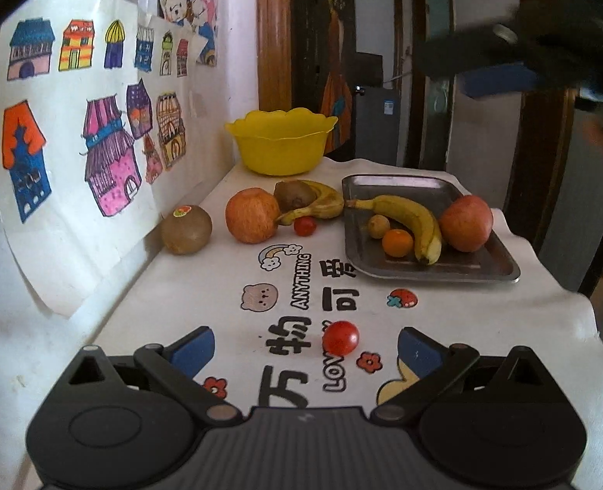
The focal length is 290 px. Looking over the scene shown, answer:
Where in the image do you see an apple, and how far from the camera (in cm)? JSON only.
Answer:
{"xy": [252, 215], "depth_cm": 30.1}

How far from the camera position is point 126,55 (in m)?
0.200

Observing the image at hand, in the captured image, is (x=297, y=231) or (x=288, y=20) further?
(x=288, y=20)

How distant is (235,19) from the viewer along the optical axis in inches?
19.43

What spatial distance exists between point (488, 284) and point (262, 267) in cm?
23.6

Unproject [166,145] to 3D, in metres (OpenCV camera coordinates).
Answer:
(-0.172, -0.128, 0.322)

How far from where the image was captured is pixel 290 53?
0.548 m

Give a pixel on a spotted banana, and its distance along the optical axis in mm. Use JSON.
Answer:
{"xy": [323, 204], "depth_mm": 340}

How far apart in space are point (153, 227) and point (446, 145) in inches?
69.59

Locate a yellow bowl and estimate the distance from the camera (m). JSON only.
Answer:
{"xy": [281, 142], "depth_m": 0.463}

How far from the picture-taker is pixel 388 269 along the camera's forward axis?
10.19 inches

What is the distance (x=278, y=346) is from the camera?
197 millimetres

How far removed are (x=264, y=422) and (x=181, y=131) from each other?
40.4 cm

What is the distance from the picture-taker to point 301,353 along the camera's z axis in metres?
0.193

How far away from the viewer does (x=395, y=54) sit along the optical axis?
6.415 feet

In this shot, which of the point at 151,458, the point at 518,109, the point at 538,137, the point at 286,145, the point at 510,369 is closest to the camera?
the point at 151,458

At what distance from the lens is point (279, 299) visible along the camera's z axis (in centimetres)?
24.3

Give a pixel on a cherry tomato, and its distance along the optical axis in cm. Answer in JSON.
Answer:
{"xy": [341, 338], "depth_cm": 18.3}

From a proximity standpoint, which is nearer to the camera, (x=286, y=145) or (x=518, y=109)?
(x=286, y=145)

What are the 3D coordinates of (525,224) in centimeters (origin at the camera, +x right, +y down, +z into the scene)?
(80.1, -8.5, 80.3)

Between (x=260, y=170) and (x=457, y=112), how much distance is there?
1447mm

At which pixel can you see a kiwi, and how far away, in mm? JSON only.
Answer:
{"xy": [187, 229], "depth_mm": 290}

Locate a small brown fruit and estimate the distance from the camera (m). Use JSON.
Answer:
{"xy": [378, 225], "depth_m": 0.319}
